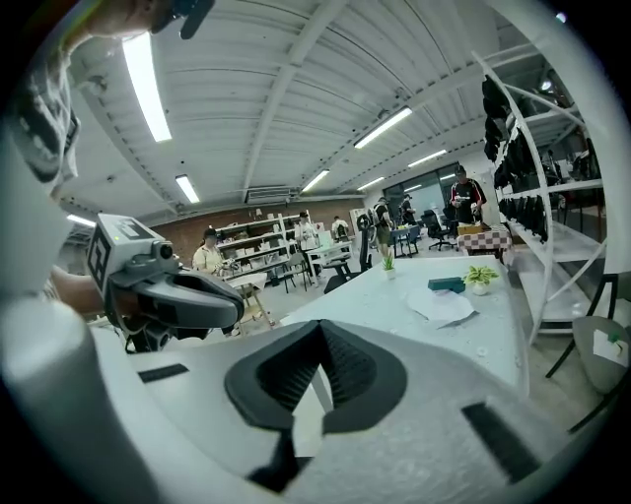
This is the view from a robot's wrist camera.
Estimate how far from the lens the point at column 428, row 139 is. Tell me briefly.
It's roughly 2.83 m from the lens.
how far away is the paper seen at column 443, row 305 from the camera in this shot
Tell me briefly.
0.32 m from the camera.
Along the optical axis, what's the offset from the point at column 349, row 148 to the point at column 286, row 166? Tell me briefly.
Just about 0.50 m.
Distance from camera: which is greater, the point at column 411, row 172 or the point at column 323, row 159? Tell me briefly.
Looks like the point at column 411, row 172.
